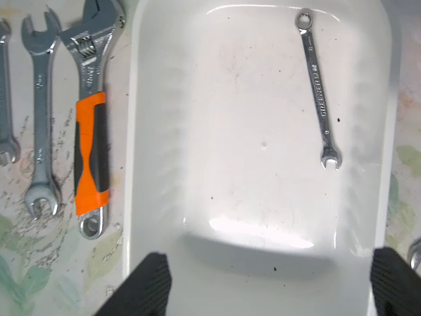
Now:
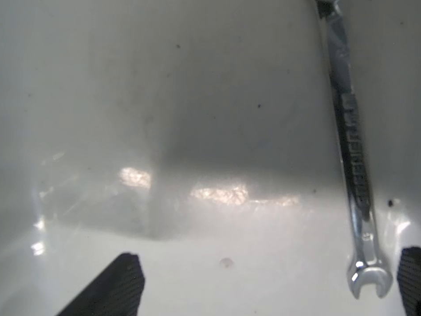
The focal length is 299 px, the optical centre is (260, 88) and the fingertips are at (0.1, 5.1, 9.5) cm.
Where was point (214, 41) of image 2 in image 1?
[264, 45]
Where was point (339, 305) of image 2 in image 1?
[317, 173]
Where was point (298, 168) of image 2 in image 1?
[296, 99]
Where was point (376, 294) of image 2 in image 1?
[334, 166]
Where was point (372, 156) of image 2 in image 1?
[327, 95]
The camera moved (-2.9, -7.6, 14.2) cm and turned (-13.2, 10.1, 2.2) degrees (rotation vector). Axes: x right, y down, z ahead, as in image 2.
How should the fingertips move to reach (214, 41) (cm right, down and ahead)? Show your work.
Match in image 1: (264, 45)
Lens distortion: small, but non-square pixels can throw off triangulation
Estimated depth ≈ 9.1 cm
Right of the camera = (x - centre x) × depth / focal length = (214 - 260) × 9.1 / 299 = -1.4 cm
Down from the camera = (y - centre y) × depth / focal length = (41 - 88) × 9.1 / 299 = -1.4 cm
From the fingertips = (right, down, depth) - fingertips = (-1.4, -1.4, 9.1) - (0.1, 5.1, 9.5) = (-1.5, -6.5, -0.4) cm
Between the fingers? no
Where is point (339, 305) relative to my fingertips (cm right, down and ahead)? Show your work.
Match in image 1: (317, 173)
Lens distortion: small
With the camera's turn undone = (317, 173) rotated by (13.2, -10.1, -2.2) degrees = (264, 100)
Shift in y = 100 - 305 = -205 px
Pixels from centre = 100 - 88 = 12 px
Depth = (focal length × move down - pixels from centre × move ahead) / shift = (299 × (-7.6) - 12 × 14.2) / (-205) = (-2272.4 - 170.4) / (-205) = -2442.8 / (-205) = 11.9 cm
Right of the camera ≈ 3.1 cm
Down from the camera ≈ 8.0 cm
From the fingertips = (right, down, depth) - fingertips = (3.1, 8.0, 11.9) - (0.1, 5.1, 9.5) = (3.0, 2.9, 2.4) cm
Between the fingers? no
